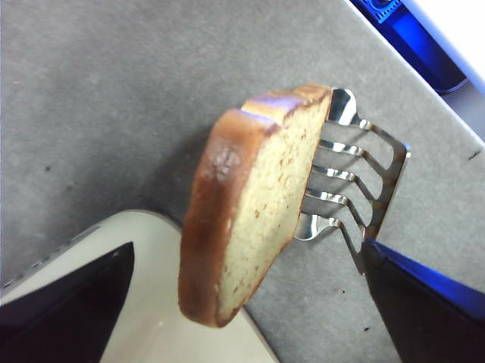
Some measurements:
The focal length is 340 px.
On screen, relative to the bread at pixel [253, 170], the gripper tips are lower.
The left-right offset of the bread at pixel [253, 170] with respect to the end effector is 0.2 centimetres right.
